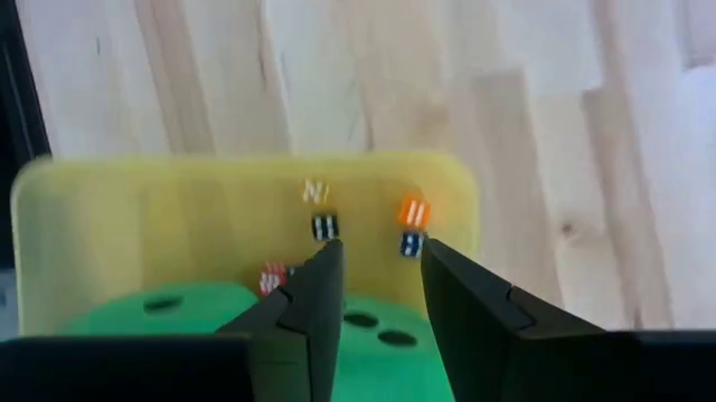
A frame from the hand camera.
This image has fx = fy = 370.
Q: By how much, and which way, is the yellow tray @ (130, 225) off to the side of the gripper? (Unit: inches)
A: About 6 inches left.
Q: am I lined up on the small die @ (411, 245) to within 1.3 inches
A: nope
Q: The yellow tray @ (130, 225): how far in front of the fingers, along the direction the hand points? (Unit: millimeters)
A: About 100 millimeters along the axis.
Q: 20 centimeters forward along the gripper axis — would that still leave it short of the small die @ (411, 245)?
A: nope
